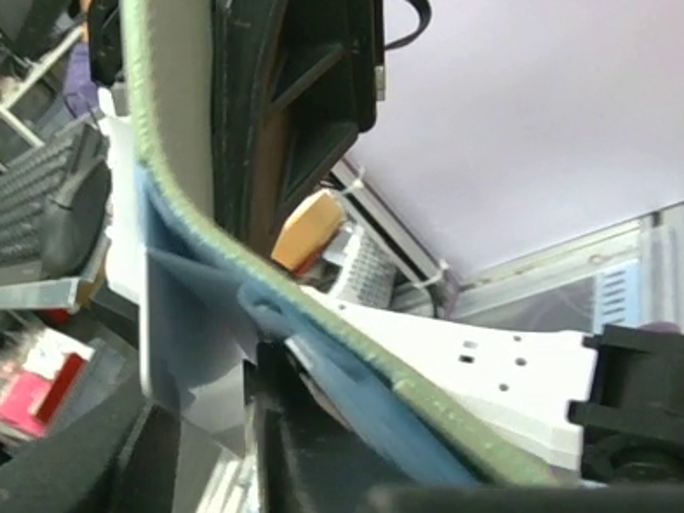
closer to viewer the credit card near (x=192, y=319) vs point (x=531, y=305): The credit card near (x=192, y=319)
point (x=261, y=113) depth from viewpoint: 15 centimetres
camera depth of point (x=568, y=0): 59 centimetres
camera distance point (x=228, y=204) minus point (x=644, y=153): -53 centimetres
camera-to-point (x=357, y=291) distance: 80 centimetres
